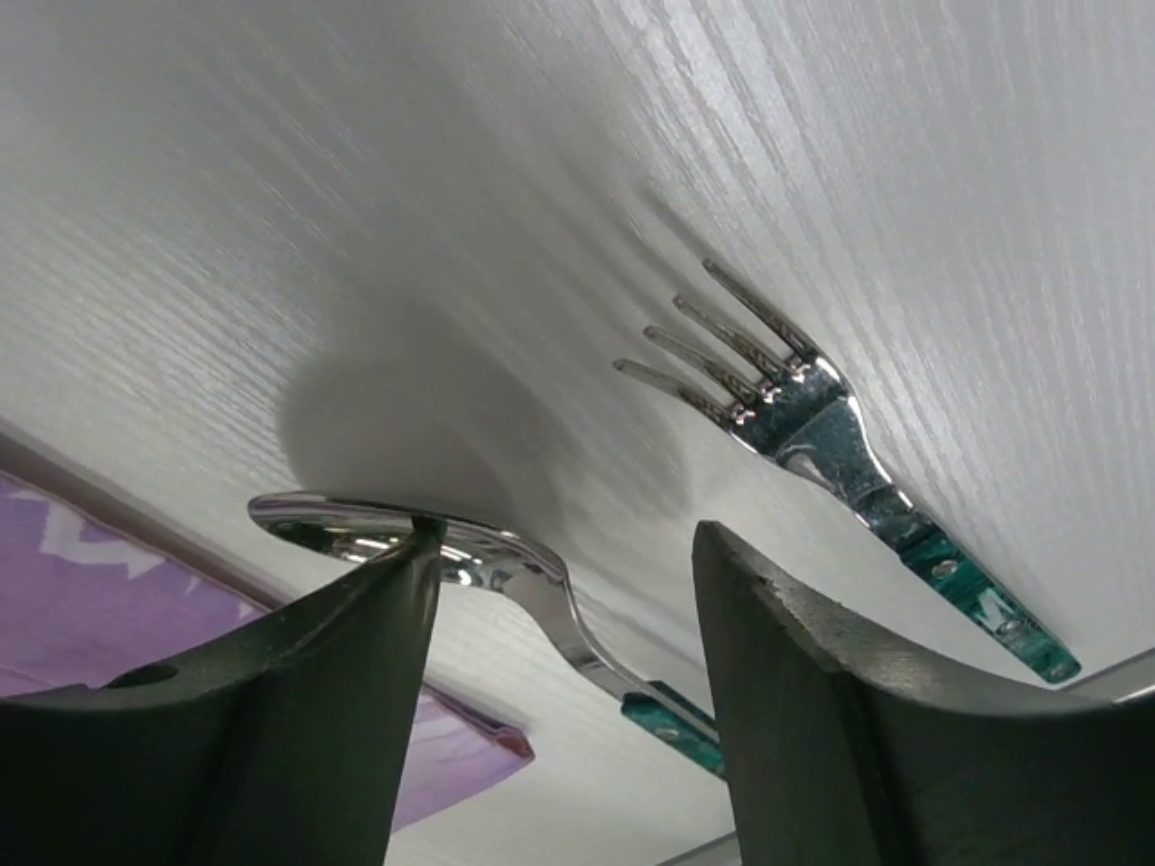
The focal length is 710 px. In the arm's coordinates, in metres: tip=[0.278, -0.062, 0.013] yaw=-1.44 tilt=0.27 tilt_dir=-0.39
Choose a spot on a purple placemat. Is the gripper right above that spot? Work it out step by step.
Purple placemat: pixel (94, 605)
Where the gripper would land: (557, 524)
Error right in the picture ≈ -0.095 m
Error up in the picture ≈ -0.007 m
Picture right, in the arm's axes = (cos(yaw), sin(yaw)) = (cos(-1.44), sin(-1.44)) = (0.130, -0.991)
Picture up, in the arm's axes = (-sin(yaw), cos(yaw)) = (0.991, 0.130)
Move = error right · picture right + error up · picture up = -0.095 · (0.130, -0.991) + (-0.007) · (0.991, 0.130) = (-0.019, 0.093) m
Target = tip + move = (0.278, -0.062) + (-0.019, 0.093) = (0.259, 0.031) m
Distance to move = √((-0.019)² + 0.093²) = 0.095 m
Lined up (within 0.02 m)? 0.095 ≥ 0.02, so no
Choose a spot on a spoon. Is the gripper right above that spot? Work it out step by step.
Spoon: pixel (482, 558)
Where the gripper would land: (557, 524)
Error right in the picture ≈ -0.017 m
Error up in the picture ≈ -0.005 m
Picture right, in the arm's axes = (cos(yaw), sin(yaw)) = (cos(-1.44), sin(-1.44)) = (0.130, -0.991)
Picture up, in the arm's axes = (-sin(yaw), cos(yaw)) = (0.991, 0.130)
Move = error right · picture right + error up · picture up = -0.017 · (0.130, -0.991) + (-0.005) · (0.991, 0.130) = (-0.007, 0.016) m
Target = tip + move = (0.278, -0.062) + (-0.007, 0.016) = (0.271, -0.046) m
Distance to move = √((-0.007)² + 0.016²) = 0.017 m
Lined up (within 0.02 m)? 0.017 < 0.02, so yes
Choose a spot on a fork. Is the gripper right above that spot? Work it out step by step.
Fork: pixel (796, 415)
Where the gripper would land: (557, 524)
Error right in the picture ≈ 0.048 m
Error up in the picture ≈ 0.026 m
Picture right, in the arm's axes = (cos(yaw), sin(yaw)) = (cos(-1.44), sin(-1.44)) = (0.130, -0.991)
Picture up, in the arm's axes = (-sin(yaw), cos(yaw)) = (0.991, 0.130)
Move = error right · picture right + error up · picture up = 0.048 · (0.130, -0.991) + 0.026 · (0.991, 0.130) = (0.032, -0.044) m
Target = tip + move = (0.278, -0.062) + (0.032, -0.044) = (0.310, -0.106) m
Distance to move = √(0.032² + (-0.044)²) = 0.054 m
Lined up (within 0.02 m)? 0.054 ≥ 0.02, so no
